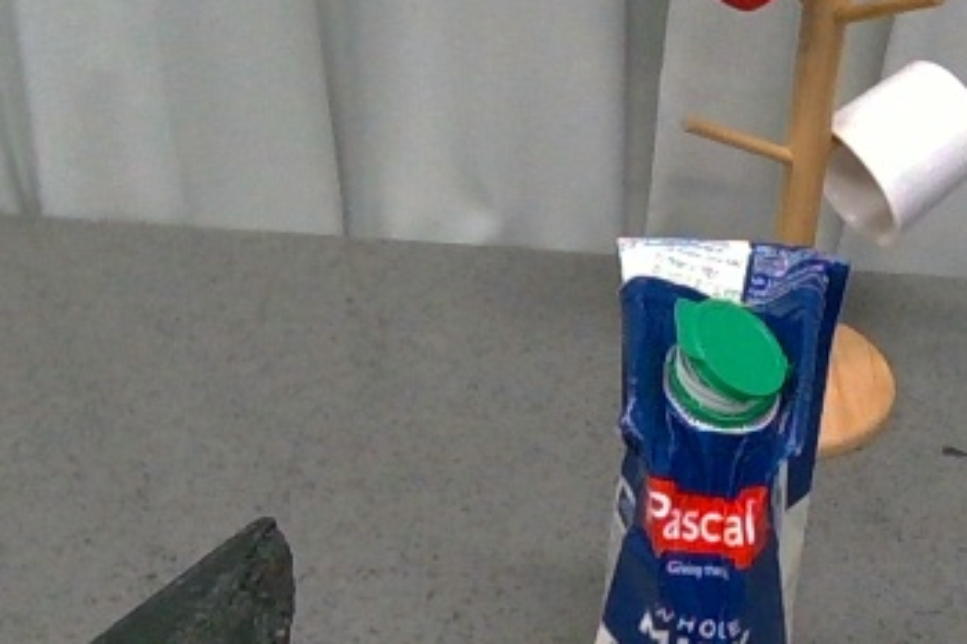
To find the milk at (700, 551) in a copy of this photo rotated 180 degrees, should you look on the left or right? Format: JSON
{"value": "left"}
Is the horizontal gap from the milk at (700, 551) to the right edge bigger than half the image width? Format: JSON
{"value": "no"}
